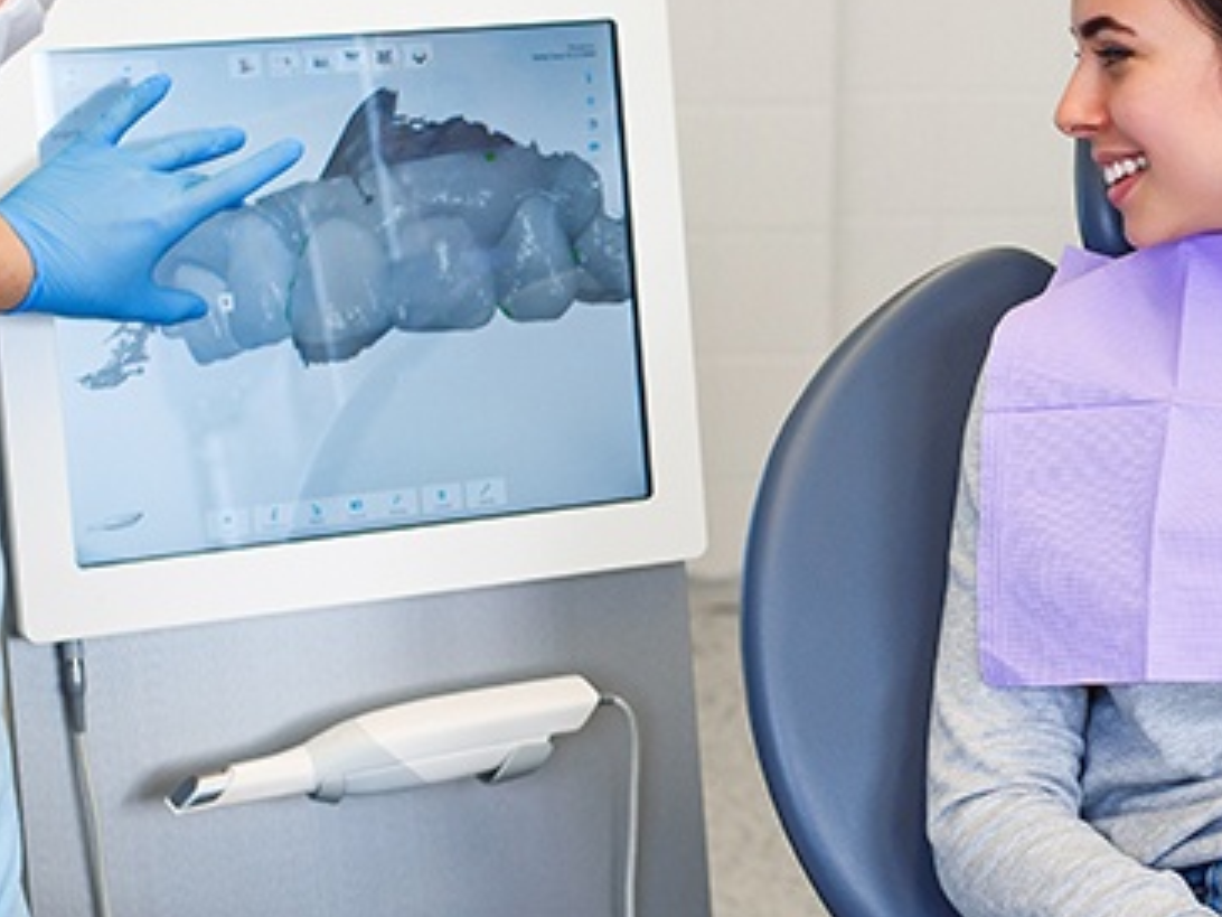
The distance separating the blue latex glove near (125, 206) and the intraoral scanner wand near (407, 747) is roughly 0.39 meters.
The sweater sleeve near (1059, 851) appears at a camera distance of 2.53 meters.
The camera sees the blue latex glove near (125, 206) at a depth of 2.64 meters.
